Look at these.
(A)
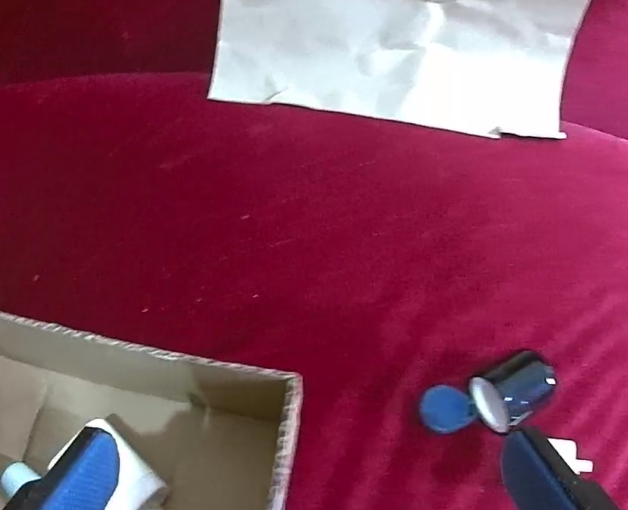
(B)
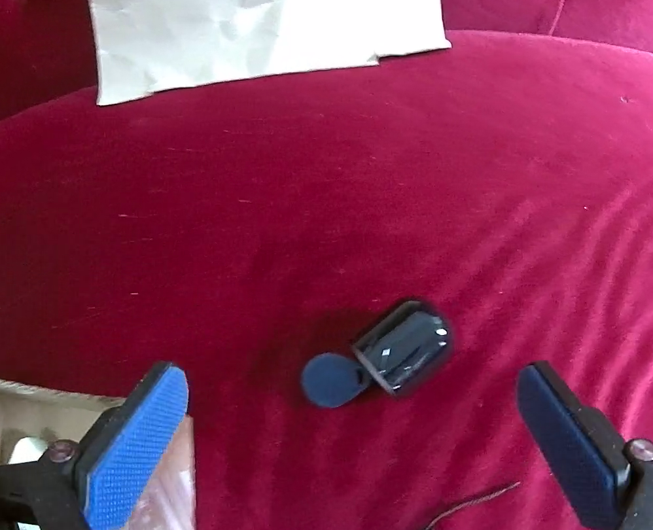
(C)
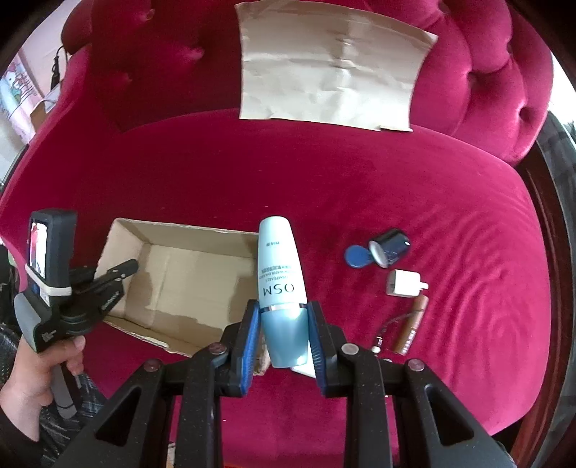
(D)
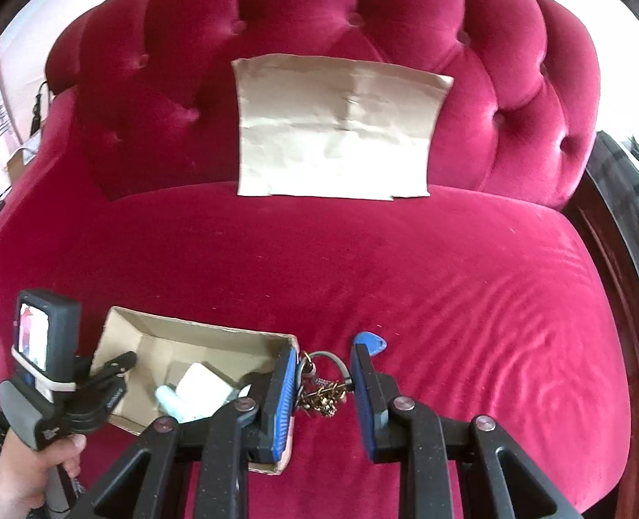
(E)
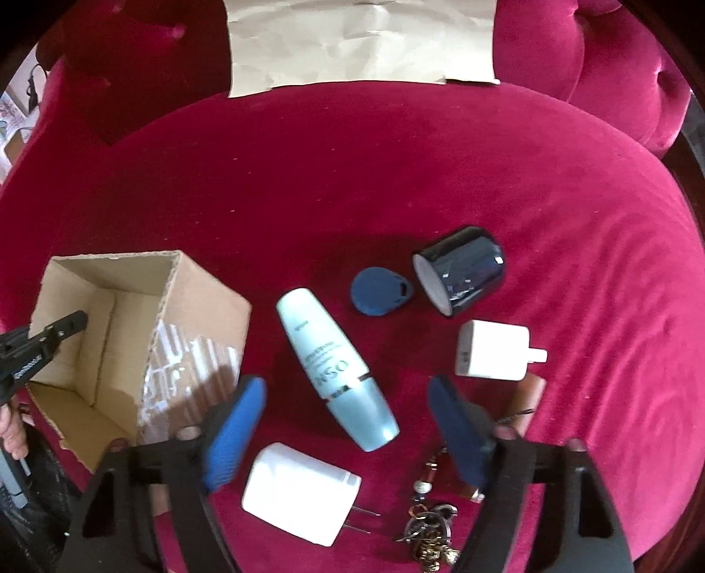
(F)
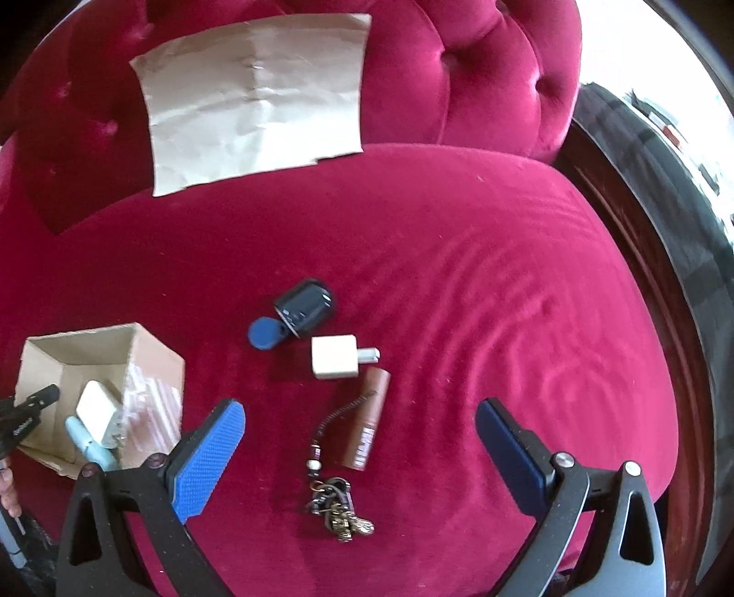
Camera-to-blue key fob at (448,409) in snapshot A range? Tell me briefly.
I'd estimate 238 millimeters.
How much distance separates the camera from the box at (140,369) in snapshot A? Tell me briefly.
Roughly 205 millimeters from the viewpoint.
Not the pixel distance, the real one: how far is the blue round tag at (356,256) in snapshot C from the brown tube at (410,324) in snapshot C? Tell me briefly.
Roughly 102 millimeters in a straight line.
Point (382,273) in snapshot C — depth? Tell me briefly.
Close to 242 millimeters.
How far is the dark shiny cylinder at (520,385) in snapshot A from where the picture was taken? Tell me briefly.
Somewhere near 216 millimeters.
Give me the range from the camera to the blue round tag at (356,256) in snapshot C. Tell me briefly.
Around 245 millimeters.
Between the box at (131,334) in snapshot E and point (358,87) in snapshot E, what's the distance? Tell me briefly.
About 301 millimeters apart.
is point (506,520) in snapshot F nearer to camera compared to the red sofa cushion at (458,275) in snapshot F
yes
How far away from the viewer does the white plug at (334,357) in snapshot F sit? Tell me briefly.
Looks like 189 millimeters.
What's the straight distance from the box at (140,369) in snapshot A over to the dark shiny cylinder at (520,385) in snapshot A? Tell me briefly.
My estimate is 189 millimeters.
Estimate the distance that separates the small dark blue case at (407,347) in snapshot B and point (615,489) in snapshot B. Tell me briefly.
Around 113 millimeters.
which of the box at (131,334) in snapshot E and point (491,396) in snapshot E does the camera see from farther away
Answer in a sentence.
The box at (131,334) in snapshot E is the more distant one.
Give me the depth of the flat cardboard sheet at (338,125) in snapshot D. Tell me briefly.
It's about 390 millimeters away.
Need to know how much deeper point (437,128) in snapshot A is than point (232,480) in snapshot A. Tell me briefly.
Close to 154 millimeters.
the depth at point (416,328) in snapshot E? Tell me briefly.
141 millimeters from the camera.
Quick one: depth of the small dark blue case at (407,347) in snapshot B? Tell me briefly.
Somewhere near 166 millimeters.
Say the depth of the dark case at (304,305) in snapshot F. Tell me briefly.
197 millimeters from the camera.
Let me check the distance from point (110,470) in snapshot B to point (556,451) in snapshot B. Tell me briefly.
The distance is about 104 millimeters.
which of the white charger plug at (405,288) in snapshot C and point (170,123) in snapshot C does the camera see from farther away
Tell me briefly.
The farther one is point (170,123) in snapshot C.
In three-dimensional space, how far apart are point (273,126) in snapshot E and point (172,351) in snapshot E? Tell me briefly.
Around 212 millimeters, point to point.
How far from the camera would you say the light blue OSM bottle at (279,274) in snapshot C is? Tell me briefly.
About 118 millimeters from the camera.
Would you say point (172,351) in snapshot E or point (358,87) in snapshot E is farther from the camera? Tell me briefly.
Point (358,87) in snapshot E is farther.
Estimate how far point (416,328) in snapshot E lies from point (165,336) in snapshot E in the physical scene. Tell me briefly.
Looks like 119 millimeters.
